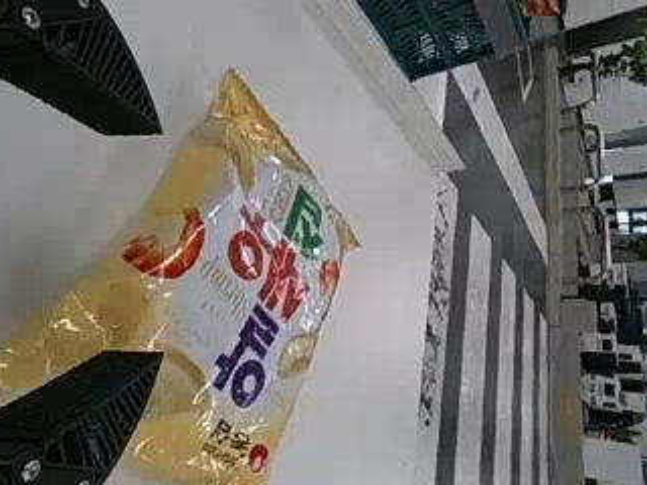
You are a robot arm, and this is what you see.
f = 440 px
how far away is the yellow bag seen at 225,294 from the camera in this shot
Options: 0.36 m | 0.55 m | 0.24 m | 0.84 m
0.24 m
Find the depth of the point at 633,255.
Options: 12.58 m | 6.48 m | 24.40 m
12.58 m
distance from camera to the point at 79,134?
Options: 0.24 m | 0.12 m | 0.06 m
0.24 m
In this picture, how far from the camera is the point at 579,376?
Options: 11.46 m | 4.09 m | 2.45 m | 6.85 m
6.85 m
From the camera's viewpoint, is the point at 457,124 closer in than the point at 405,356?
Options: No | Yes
No
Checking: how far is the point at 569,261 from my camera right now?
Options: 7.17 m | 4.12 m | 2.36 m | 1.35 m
7.17 m
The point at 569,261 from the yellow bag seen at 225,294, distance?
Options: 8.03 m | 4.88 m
8.03 m
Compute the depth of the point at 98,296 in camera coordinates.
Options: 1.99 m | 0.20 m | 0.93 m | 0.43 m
0.20 m
